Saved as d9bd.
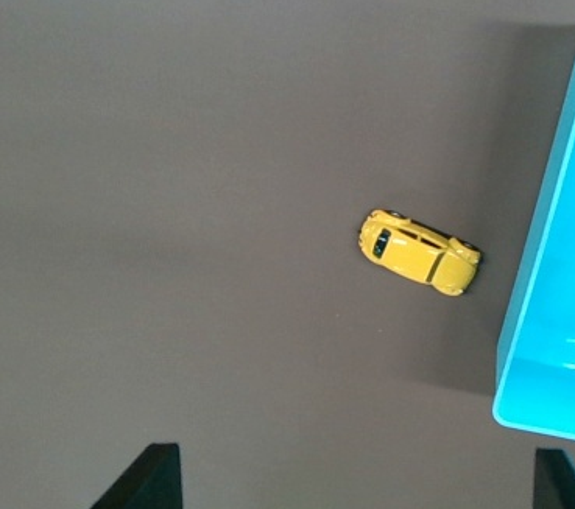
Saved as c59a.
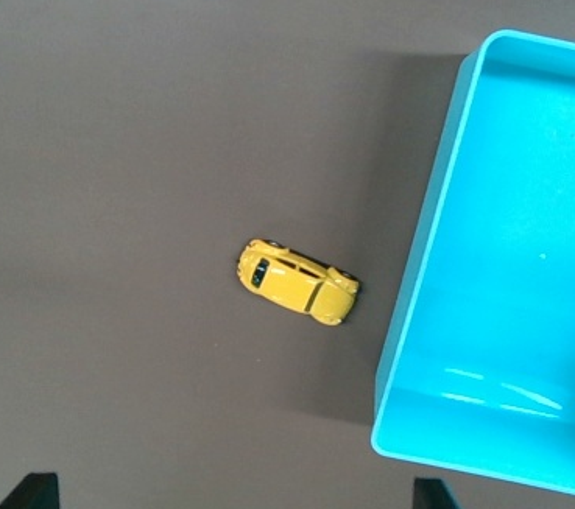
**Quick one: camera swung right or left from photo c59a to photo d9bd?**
Left

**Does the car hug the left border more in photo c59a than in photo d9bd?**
Yes

